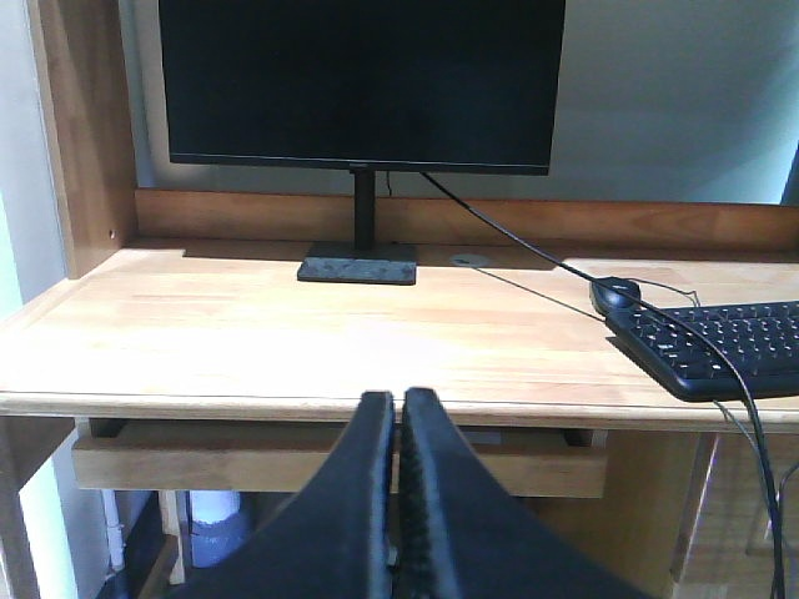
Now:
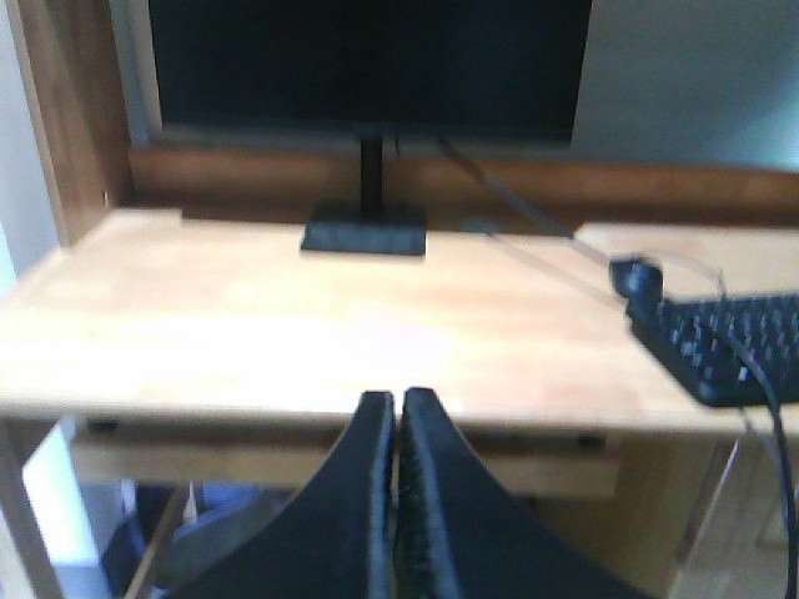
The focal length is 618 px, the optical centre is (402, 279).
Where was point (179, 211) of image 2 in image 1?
[181, 250]
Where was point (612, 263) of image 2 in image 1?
[593, 281]
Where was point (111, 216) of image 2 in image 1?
[116, 253]
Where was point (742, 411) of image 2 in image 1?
[718, 403]
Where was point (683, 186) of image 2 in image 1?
[657, 225]
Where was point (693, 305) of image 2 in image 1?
[668, 314]
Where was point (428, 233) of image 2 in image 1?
[418, 267]
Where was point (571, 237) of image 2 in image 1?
[553, 265]
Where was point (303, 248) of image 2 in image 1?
[300, 278]
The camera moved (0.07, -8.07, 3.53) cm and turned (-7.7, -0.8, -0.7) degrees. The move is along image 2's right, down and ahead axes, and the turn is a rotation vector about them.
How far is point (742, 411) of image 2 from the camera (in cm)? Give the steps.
Match in image 1: (718, 403)
Lens distortion: small
Without the rotation = (718, 403) rotated by (7.7, 0.8, 0.7) degrees = (722, 323)
Disparity in y = 323 − 411 = -88 px
Pixels from centre = 323 − 279 = 44 px
Depth = (focal length × move down − pixels from centre × move ahead) ÷ disparity = (618 × (-8.07) − 44 × 3.53) ÷ (-88) = (-4987.26 − 155.32) ÷ (-88) = -5142.58 ÷ (-88) = 58.4 cm
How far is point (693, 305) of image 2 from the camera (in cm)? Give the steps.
Match in image 1: (668, 314)
Lens distortion: small
Without the rotation = (668, 314) rotated by (7.7, 0.8, 0.7) degrees = (679, 234)
Disparity in y = 234 − 305 = -71 px
Pixels from centre = 234 − 279 = -45 px
Depth = (focal length × move down − pixels from centre × move ahead) ÷ disparity = (618 × (-8.07) − (-45) × 3.53) ÷ (-71) = (-4987.26 − (-158.85)) ÷ (-71) = -4828.41 ÷ (-71) = 68.0 cm
